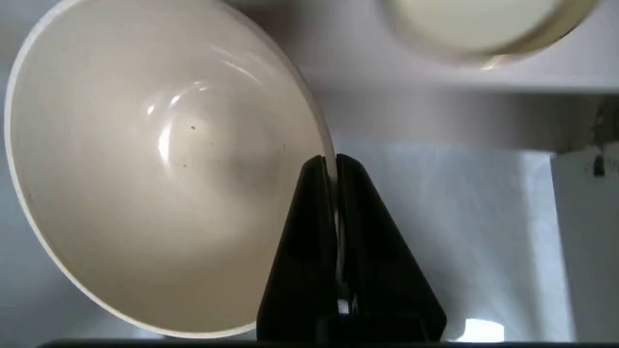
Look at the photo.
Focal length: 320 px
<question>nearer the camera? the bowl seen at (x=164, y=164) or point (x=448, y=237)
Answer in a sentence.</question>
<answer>Comparing the bowl seen at (x=164, y=164) and point (x=448, y=237), the smaller distance from the camera belongs to the bowl seen at (x=164, y=164).</answer>
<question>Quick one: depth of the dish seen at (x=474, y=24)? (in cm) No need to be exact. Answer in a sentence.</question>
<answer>Measured from the camera, the dish seen at (x=474, y=24) is 24 centimetres away.</answer>
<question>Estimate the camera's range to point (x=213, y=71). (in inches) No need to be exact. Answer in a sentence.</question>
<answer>Point (x=213, y=71) sits 6 inches from the camera.</answer>
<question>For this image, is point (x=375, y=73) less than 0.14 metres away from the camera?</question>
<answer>No</answer>
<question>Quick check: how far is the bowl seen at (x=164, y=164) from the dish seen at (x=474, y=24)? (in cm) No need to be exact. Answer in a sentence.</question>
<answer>The segment joining the bowl seen at (x=164, y=164) and the dish seen at (x=474, y=24) has a length of 24 centimetres.</answer>
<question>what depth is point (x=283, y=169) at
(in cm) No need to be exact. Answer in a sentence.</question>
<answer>The distance between the lens and point (x=283, y=169) is 17 centimetres.</answer>
